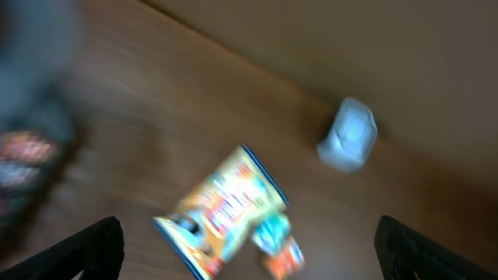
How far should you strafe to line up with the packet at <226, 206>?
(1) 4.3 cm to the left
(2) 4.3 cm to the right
1
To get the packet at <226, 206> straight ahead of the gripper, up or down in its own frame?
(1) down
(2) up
1
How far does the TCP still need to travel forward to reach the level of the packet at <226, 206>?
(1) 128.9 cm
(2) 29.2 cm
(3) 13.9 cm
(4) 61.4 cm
2
